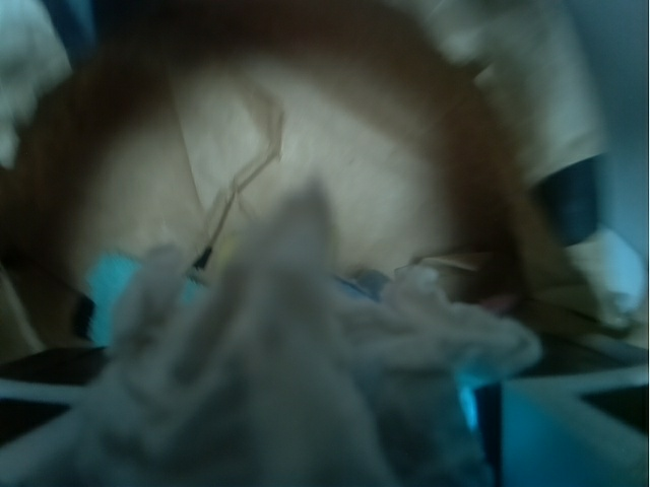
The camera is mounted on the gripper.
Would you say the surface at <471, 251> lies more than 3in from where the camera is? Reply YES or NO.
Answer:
YES
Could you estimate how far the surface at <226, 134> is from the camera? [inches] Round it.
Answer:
7in
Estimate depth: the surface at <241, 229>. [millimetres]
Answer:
184mm
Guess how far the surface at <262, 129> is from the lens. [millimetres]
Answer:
175mm
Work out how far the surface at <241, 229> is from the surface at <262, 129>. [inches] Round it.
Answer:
2in
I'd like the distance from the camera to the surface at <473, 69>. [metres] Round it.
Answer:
0.11m
